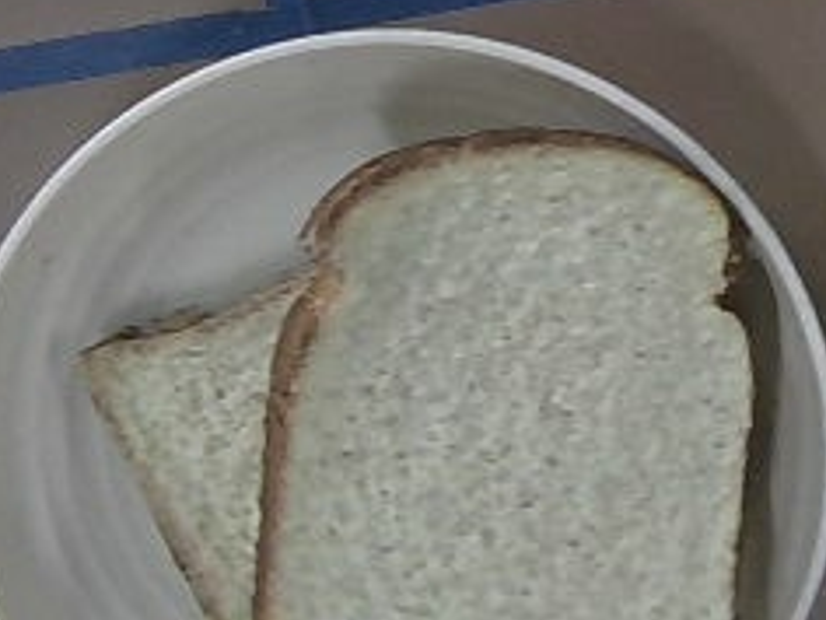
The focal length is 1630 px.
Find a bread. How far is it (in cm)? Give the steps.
Location: (512, 362)
Endpoints: (268, 445), (744, 462)
Size in pixels = √((744 − 268)² + (462 − 445)²) = 476 px
Actual size ≈ 10.0 cm
Depth = focal length × actual size ÷ size in pixels = 1630 × 10.0 ÷ 476 = 34.2 cm
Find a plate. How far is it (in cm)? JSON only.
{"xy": [180, 208], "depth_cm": 36.8}
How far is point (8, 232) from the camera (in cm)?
34.8
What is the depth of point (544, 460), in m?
0.34
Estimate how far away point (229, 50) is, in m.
0.37
